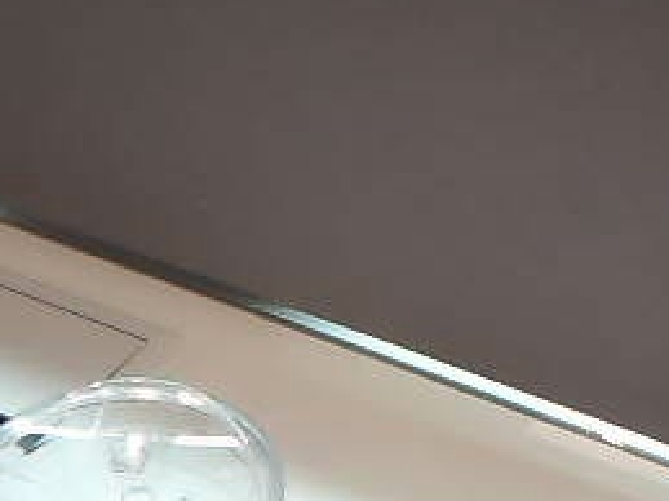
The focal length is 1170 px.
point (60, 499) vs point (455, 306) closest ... point (60, 499)
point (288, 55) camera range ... 21.6 in
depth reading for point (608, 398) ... 22.1 in
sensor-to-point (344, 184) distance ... 22.5 in
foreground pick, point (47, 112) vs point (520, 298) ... point (520, 298)
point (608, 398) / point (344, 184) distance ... 6.5 in
